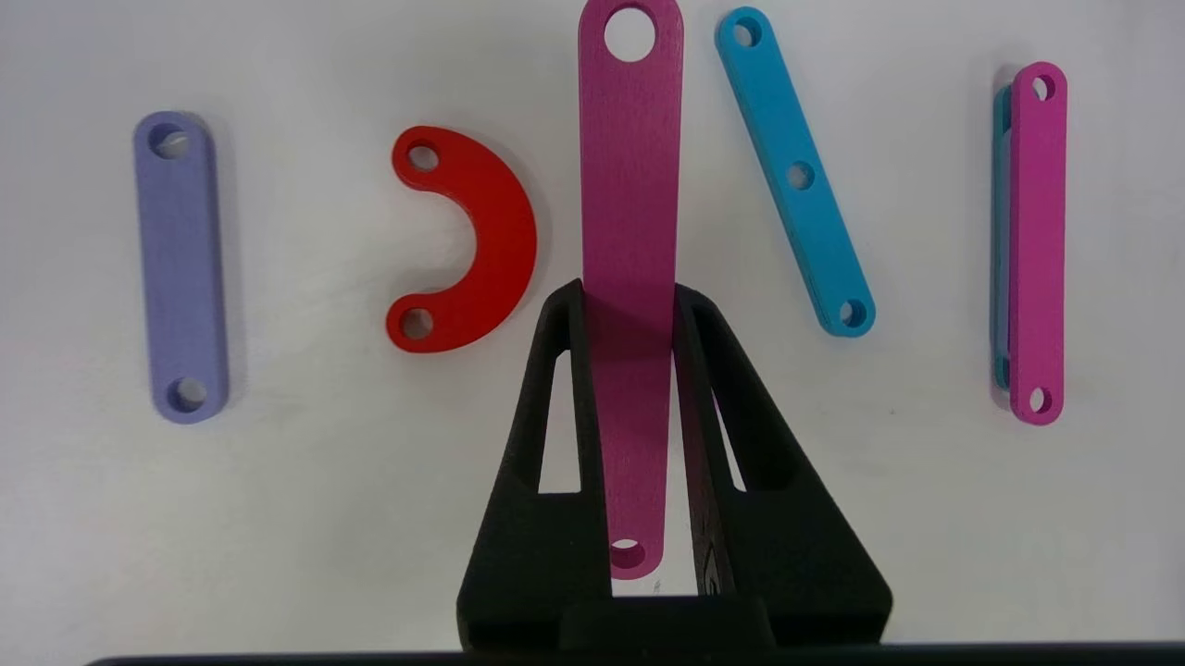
**Question:** Give the red C-shaped curve's coordinates in the camera frame, in cm, with axes x right, y down, z forward.
**Answer:** (-2.4, -2.7, 18.5)

